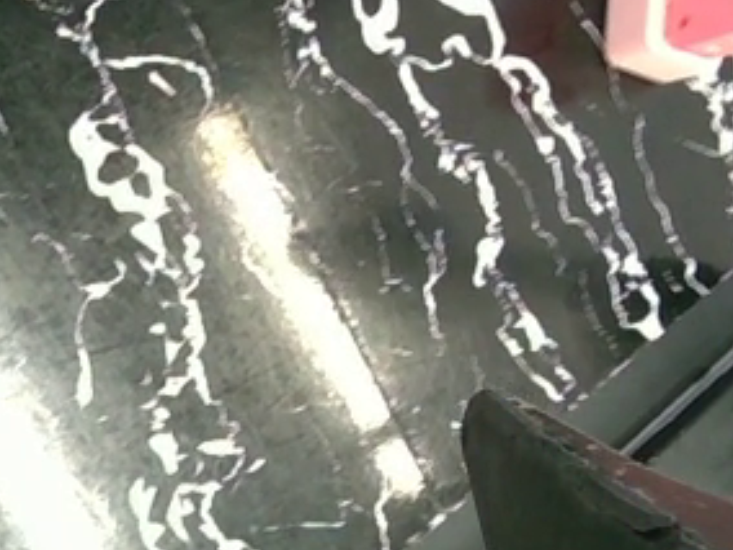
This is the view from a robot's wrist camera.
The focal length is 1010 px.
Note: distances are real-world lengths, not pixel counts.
Calculate the distance from the spot at pixel [73, 517] to the spot at pixel [646, 60]. Roughly is fine. Answer: ~0.31 m
Of the two, the spot at pixel [429, 6] and the spot at pixel [73, 517], which one is farther back? Answer: The spot at pixel [429, 6], it's more distant.
the spot at pixel [401, 55] vs the spot at pixel [674, 393], which is further away Answer: the spot at pixel [674, 393]
Need depth of the spot at pixel [713, 138] from the camera. Roughly is fine. Answer: 0.51 m or so.
Which is farther out, the spot at pixel [21, 432] or the spot at pixel [646, 60]? Answer: I'd go with the spot at pixel [646, 60].
